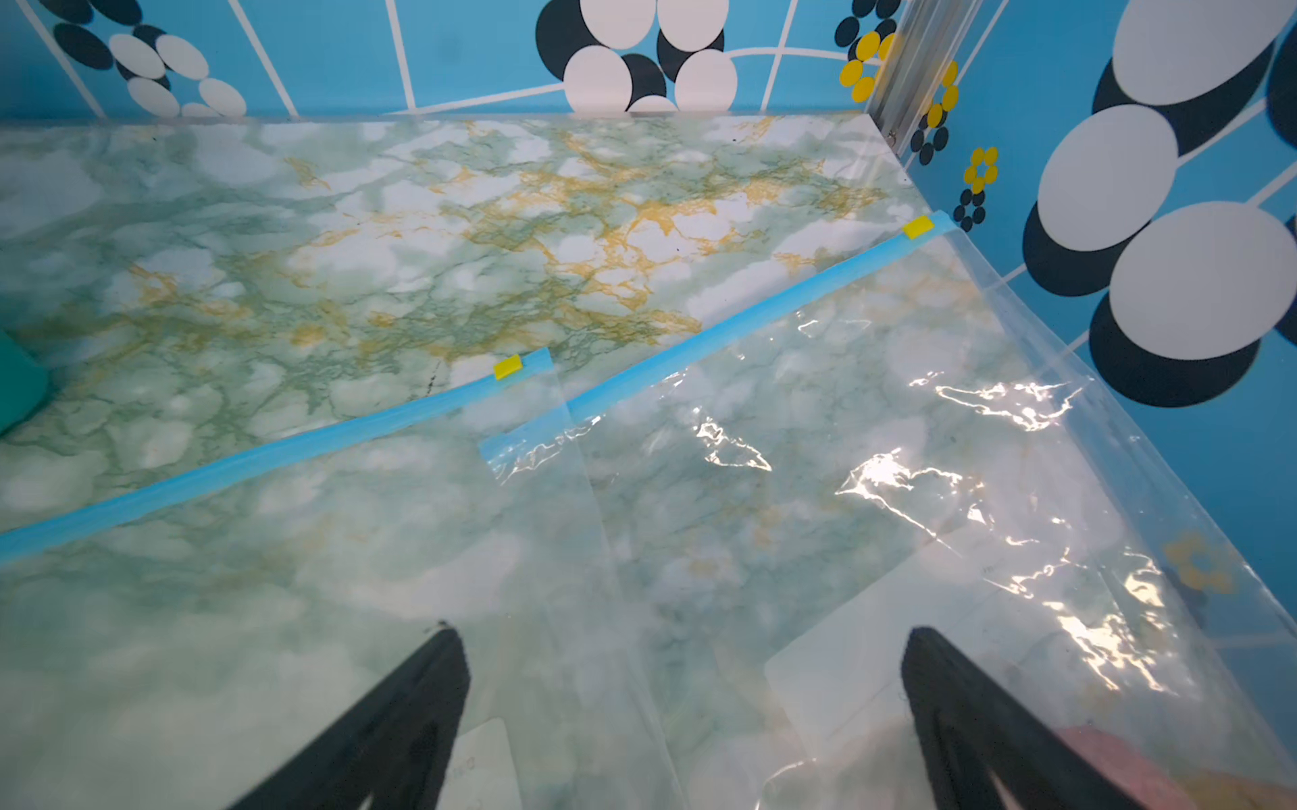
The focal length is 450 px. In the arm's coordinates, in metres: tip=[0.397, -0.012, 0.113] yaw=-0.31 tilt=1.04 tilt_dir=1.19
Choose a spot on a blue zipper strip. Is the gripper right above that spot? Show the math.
Blue zipper strip: pixel (223, 474)
Where the gripper would land: (644, 681)
Gap right in the image ≈ -0.189 m
Gap up in the image ≈ 0.069 m
Image right, in the arm's axes = (cos(yaw), sin(yaw)) = (cos(-0.31), sin(-0.31)) = (0.952, -0.305)
Image up, in the arm's axes = (-sin(yaw), cos(yaw)) = (0.305, 0.952)
Move = gap right × image right + gap up × image up = -0.189 × (0.952, -0.305) + 0.069 × (0.305, 0.952) = (-0.159, 0.123) m
New position = tip + move = (0.397, -0.012) + (-0.159, 0.123) = (0.238, 0.111) m
Length of the move = √((-0.159)² + 0.123²) = 0.201 m
Lined up (within 0.02 m)? 0.201 ≥ 0.02, so no
